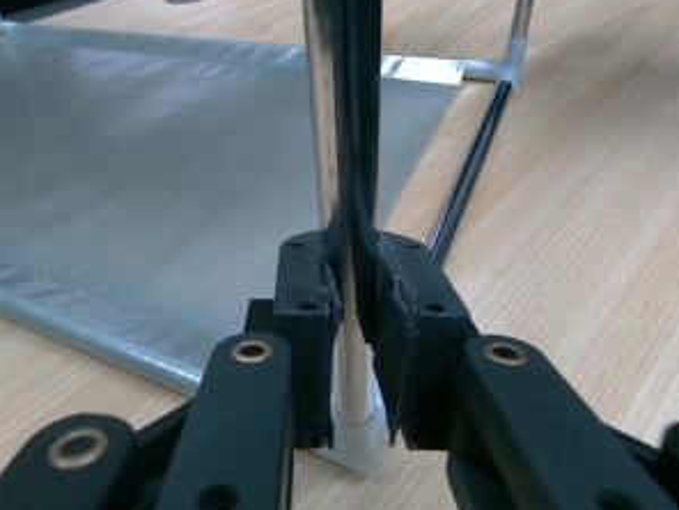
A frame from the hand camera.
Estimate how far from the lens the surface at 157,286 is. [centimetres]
Estimated at 20.2 centimetres.
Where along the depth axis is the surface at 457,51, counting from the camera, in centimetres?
36.2 centimetres from the camera.
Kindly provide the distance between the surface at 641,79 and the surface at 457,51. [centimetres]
About 11.6 centimetres apart.
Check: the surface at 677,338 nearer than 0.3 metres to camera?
Yep.
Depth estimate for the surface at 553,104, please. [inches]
Approximately 11.8 inches.
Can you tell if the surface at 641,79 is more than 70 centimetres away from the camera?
Nope.
